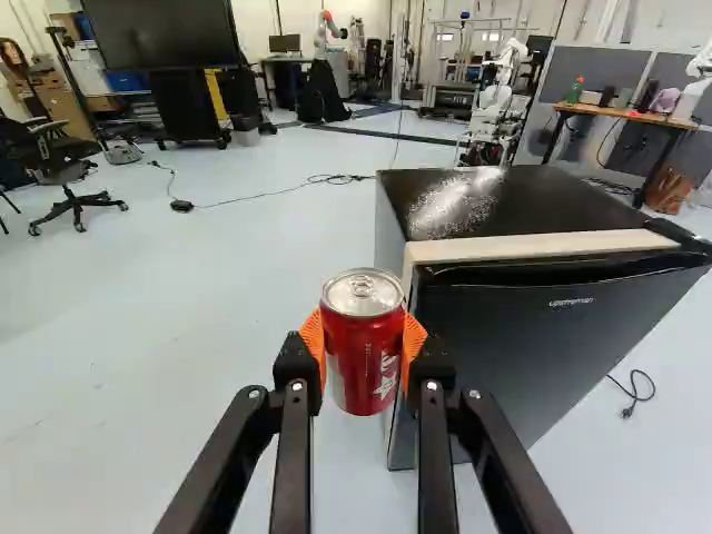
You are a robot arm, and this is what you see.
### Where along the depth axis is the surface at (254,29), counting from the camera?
About 5.34 m

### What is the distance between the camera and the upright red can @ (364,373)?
About 0.19 m

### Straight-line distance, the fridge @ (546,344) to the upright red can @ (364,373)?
About 0.42 m

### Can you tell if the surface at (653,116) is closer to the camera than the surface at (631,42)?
Yes

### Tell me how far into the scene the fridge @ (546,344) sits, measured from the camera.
About 0.46 m

